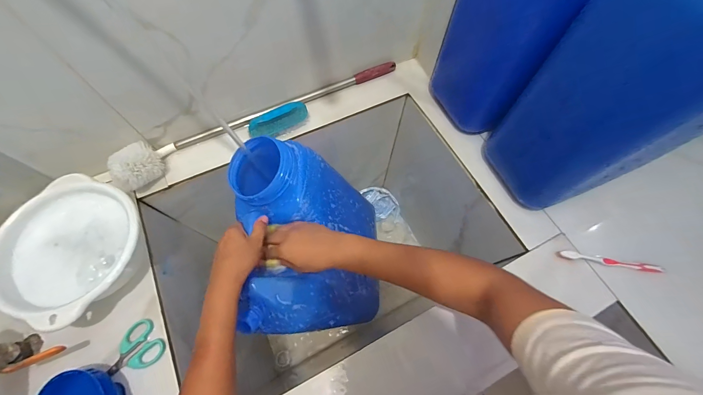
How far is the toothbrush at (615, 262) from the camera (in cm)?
51.2
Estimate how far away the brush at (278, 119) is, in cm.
60.5
